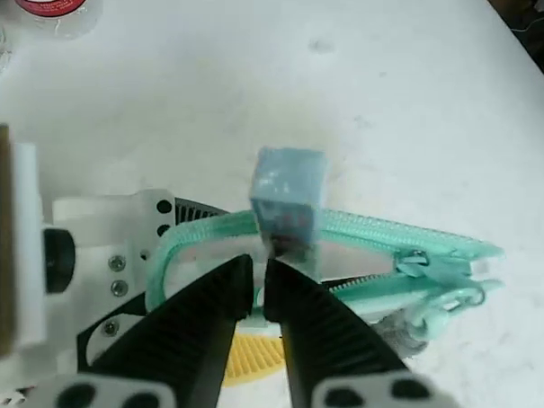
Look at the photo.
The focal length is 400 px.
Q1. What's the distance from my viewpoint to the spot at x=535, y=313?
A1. 35.2 cm

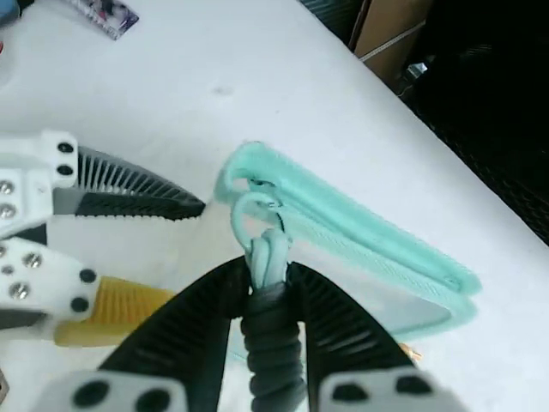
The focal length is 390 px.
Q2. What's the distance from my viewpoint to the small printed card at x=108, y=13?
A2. 44.7 cm

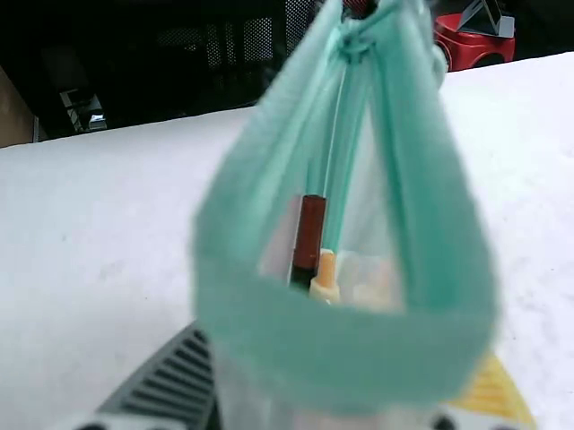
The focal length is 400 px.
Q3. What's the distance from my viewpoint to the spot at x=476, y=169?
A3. 39.8 cm

